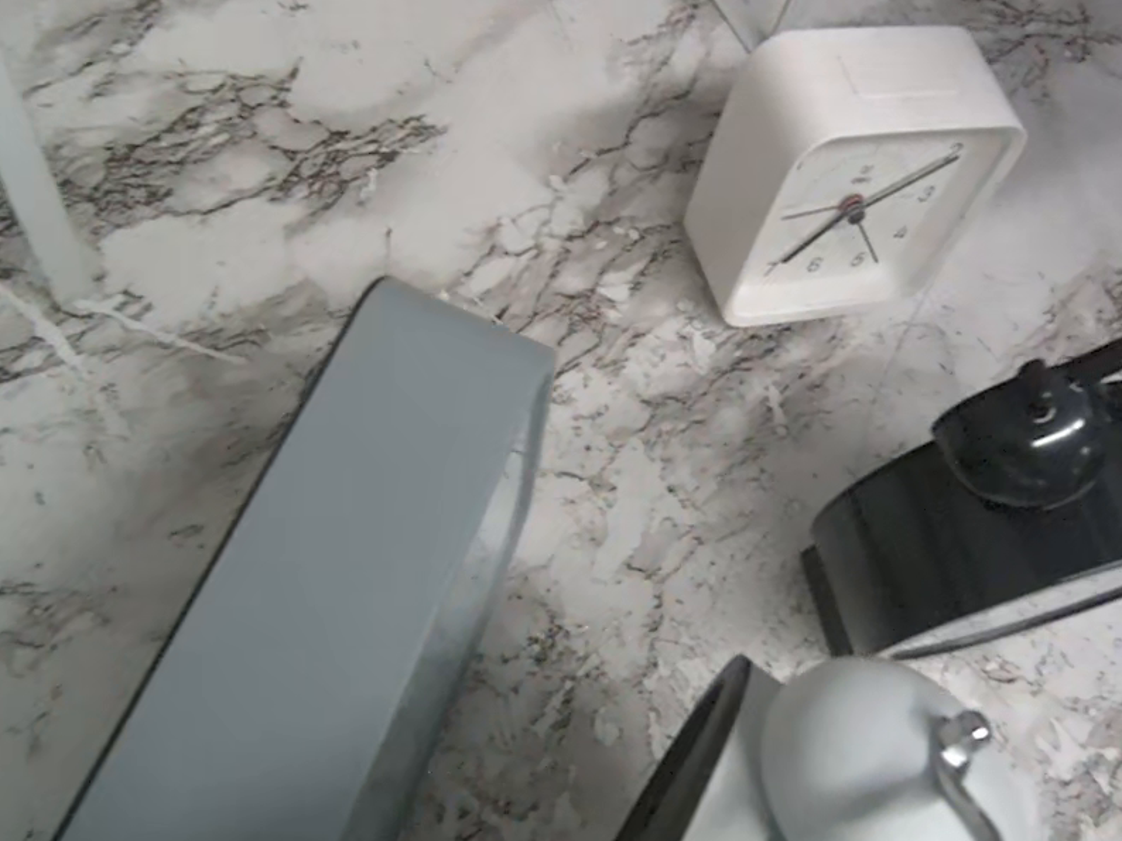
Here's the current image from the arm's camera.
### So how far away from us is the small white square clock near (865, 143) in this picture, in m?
It's 0.27 m away.

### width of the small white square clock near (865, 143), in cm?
Just about 10 cm.

